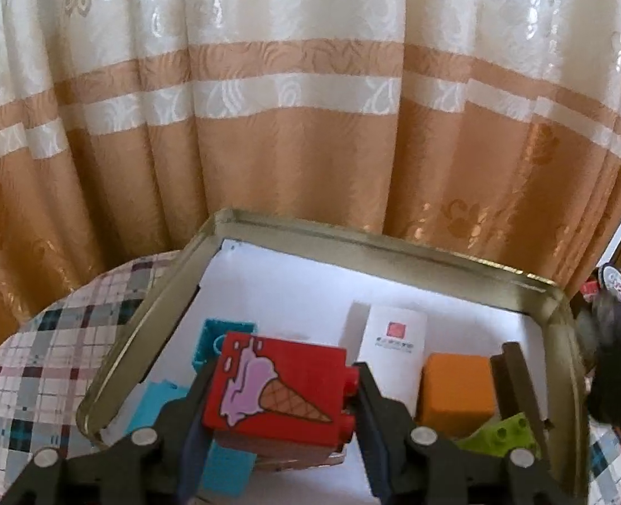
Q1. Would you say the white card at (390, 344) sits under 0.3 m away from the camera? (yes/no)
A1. yes

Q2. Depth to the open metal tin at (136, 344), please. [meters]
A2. about 0.188 m

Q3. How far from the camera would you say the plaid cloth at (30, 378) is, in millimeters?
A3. about 183 mm

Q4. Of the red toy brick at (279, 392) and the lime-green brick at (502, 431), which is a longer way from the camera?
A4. the lime-green brick

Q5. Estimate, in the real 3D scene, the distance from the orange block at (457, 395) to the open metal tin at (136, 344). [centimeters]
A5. about 19.4 cm

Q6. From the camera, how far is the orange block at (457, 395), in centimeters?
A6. about 16.2 cm

